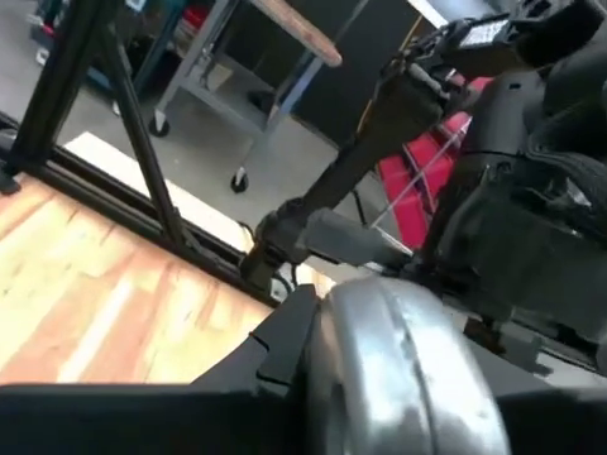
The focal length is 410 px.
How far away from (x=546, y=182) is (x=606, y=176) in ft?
0.08

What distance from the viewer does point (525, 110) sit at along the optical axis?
0.666 feet

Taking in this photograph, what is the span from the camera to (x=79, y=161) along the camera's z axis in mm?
602

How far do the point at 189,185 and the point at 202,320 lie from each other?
1772 mm

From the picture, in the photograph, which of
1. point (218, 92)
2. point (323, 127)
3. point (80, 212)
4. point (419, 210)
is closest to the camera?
point (80, 212)

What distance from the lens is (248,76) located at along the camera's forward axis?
10.539 feet

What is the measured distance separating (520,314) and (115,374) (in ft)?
1.30

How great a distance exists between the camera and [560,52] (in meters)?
0.22

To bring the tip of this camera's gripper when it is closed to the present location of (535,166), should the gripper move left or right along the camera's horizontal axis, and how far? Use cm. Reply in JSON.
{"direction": "right", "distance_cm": 9.4}

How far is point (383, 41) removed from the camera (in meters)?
4.30

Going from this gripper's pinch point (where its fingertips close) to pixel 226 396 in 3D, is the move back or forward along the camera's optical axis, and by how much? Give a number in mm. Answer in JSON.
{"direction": "back", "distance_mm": 75}

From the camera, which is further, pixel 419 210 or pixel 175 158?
pixel 419 210

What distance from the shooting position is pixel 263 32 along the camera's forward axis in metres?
3.30

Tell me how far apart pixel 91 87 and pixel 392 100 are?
2389 millimetres

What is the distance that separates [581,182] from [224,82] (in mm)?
2794

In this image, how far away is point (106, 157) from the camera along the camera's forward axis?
2.230 feet

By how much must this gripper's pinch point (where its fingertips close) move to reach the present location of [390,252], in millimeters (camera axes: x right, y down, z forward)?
(38, -6, 118)

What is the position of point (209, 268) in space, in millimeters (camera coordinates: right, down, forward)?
(-147, 64, 634)

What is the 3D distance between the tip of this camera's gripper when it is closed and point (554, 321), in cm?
12.2

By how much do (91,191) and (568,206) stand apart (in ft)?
1.92

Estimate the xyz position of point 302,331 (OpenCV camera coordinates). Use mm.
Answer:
(0, 19, 76)

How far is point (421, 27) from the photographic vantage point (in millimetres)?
4297

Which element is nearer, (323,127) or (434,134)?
(434,134)

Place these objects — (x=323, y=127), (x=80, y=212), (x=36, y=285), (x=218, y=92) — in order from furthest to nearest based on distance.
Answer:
(x=323, y=127), (x=218, y=92), (x=80, y=212), (x=36, y=285)

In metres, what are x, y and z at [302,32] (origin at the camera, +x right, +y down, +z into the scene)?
(-0.004, -1.030, 2.152)

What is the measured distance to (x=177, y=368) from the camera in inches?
18.77

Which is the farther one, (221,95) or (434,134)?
(434,134)
